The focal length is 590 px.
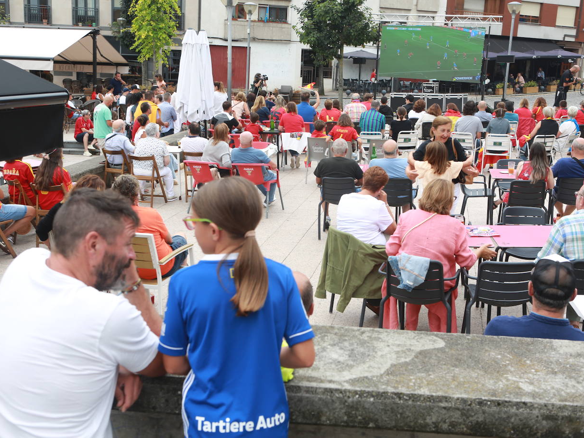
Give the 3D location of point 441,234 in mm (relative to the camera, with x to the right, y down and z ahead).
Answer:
(1083, 112, 4283)

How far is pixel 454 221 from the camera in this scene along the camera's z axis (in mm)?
4329

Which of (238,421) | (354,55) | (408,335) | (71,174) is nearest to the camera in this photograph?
(238,421)

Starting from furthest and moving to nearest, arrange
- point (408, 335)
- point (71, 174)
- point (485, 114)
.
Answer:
point (485, 114) > point (71, 174) > point (408, 335)

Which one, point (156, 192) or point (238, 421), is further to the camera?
point (156, 192)

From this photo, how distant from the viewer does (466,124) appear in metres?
12.0

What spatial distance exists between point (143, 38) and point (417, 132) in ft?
62.9

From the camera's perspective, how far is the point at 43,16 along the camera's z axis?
3641 centimetres

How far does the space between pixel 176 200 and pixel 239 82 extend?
2820cm

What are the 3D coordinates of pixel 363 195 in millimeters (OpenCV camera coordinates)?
(637, -207, 5297)

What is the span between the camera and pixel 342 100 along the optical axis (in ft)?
87.3

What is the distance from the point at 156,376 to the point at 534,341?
133cm

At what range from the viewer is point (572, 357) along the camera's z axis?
2.00 m

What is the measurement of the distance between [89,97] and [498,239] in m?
21.6

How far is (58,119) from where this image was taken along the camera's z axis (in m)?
3.15

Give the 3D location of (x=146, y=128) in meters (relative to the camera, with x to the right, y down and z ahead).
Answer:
(-2.30, -1.43, 9.40)

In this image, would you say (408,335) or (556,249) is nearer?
(408,335)

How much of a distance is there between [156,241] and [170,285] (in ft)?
10.7

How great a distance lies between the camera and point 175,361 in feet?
5.58

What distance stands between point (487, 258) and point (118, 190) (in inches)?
122

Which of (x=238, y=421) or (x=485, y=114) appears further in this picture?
(x=485, y=114)

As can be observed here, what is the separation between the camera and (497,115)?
1195cm

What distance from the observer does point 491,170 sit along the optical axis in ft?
28.3
